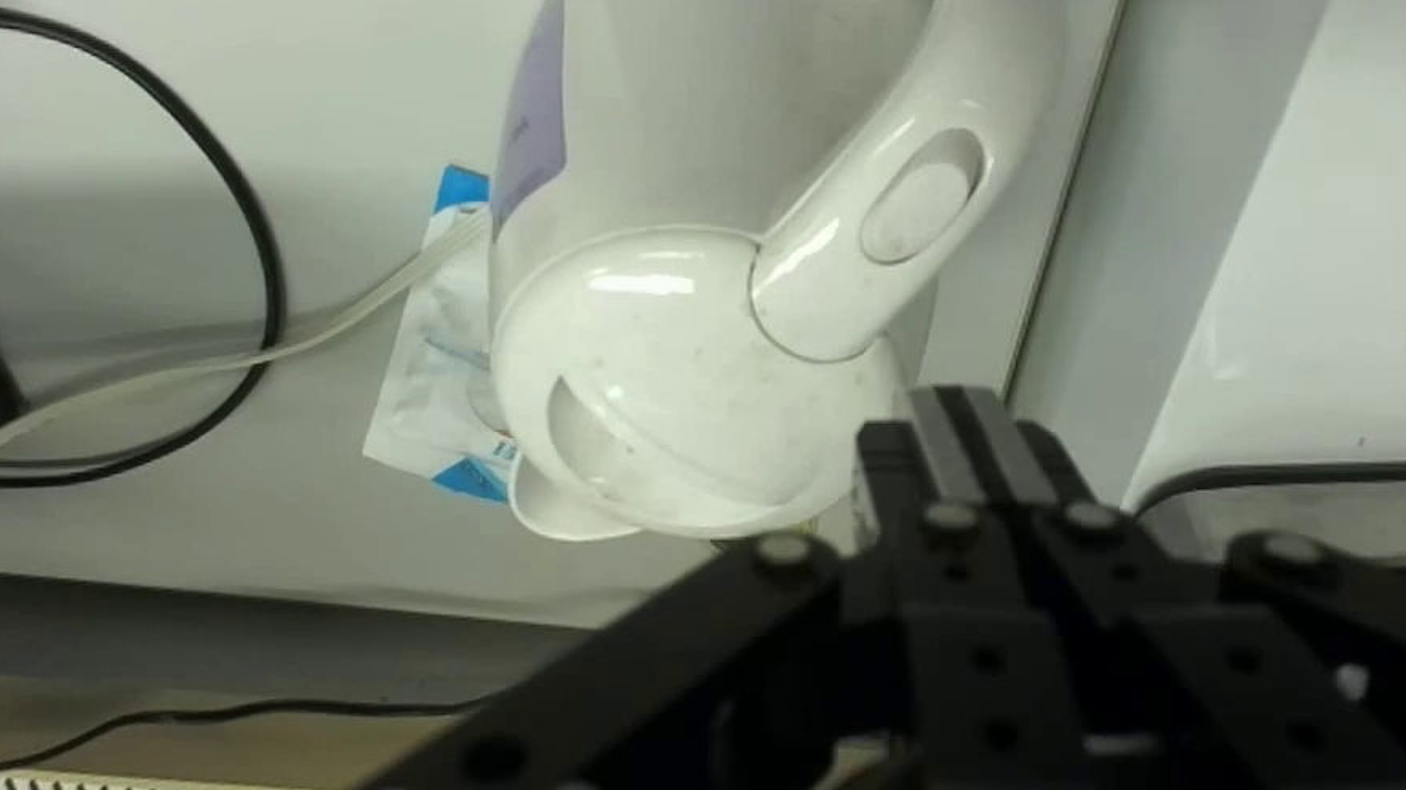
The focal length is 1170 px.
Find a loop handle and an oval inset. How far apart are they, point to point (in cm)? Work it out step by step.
Loop handle: at (992, 7), depth: about 25.1 cm
Oval inset: at (922, 210), depth: about 25.2 cm
Gap in the image plane: about 4.6 cm
Depth gap = 25.2 - 25.1 = 0.1 cm
Total distance = sqrt(gap in the image plane^2 + depth gap^2) = sqrt(4.6^2 + 0.1^2) = 4.6 cm
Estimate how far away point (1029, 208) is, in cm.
50.6
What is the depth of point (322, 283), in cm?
56.8
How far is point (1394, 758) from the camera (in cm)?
8.8
